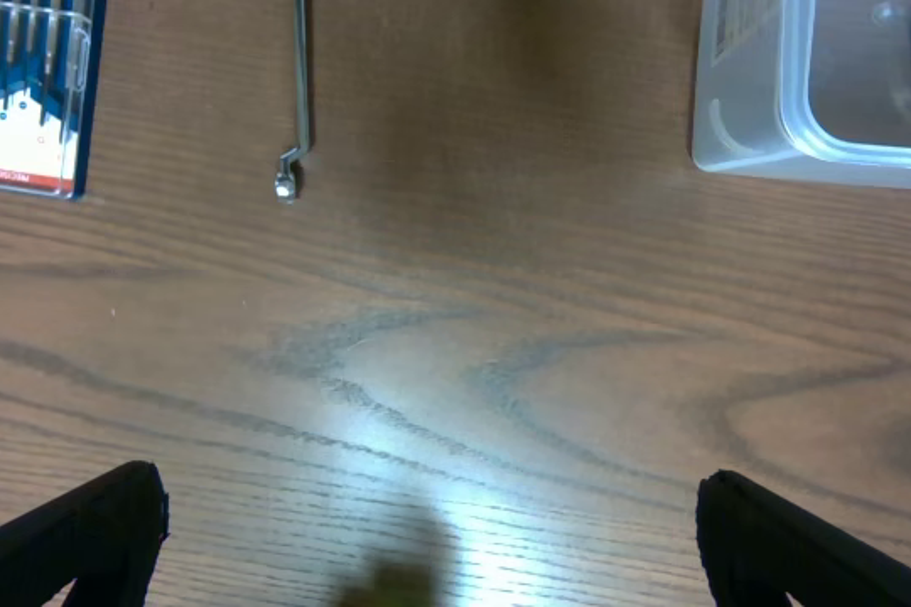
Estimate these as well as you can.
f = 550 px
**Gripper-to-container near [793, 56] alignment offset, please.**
Shift it 11.2 cm right and 6.7 cm up.

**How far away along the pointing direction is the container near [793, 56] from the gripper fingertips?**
I'd say 11.3 cm.

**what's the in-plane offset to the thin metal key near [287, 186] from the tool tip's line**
Shift 7.0 cm left and 0.7 cm up.

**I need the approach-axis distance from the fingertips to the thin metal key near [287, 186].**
About 19.1 cm along the axis.

